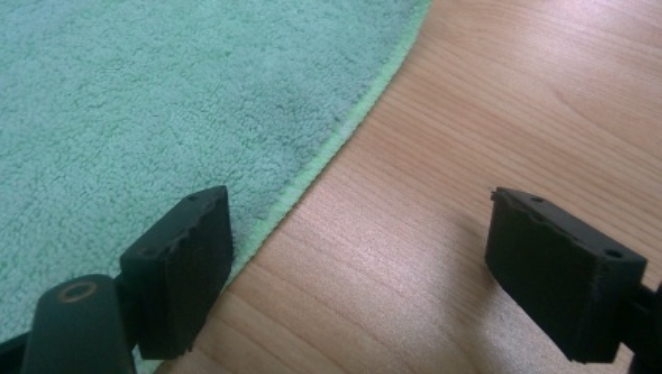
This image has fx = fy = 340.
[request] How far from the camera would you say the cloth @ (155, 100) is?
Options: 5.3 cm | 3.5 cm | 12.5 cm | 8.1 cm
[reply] 12.5 cm
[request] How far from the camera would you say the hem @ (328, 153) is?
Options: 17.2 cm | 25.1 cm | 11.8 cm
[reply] 11.8 cm
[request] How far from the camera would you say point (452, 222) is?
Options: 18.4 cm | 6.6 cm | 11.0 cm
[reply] 11.0 cm
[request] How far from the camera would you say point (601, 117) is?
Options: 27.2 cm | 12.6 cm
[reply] 12.6 cm
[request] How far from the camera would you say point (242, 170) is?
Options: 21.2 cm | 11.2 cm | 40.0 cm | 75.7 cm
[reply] 11.2 cm
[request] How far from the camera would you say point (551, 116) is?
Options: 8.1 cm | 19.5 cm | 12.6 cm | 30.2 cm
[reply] 12.6 cm
